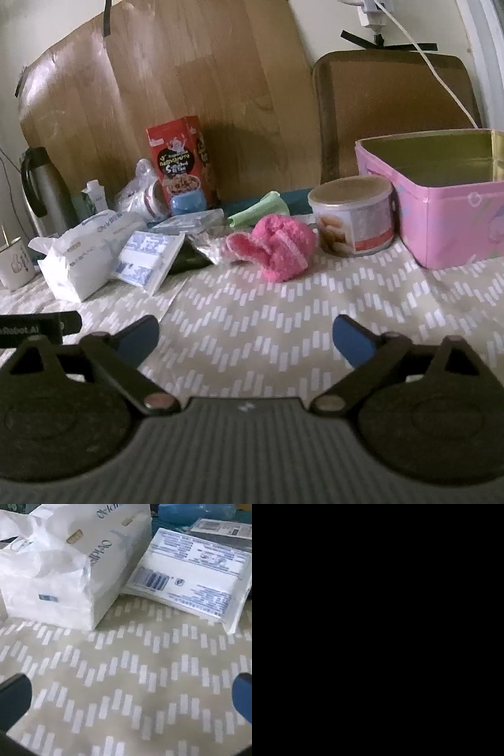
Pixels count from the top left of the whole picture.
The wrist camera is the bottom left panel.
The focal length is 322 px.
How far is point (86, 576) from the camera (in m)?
0.22
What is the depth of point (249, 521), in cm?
44.9
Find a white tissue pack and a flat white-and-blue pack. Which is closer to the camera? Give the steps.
White tissue pack: pixel (63, 559), depth ≈ 21.2 cm
Flat white-and-blue pack: pixel (192, 572), depth ≈ 25.3 cm
Depths: 21.2 < 25.3
Closer to the camera: white tissue pack
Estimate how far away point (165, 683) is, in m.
0.19
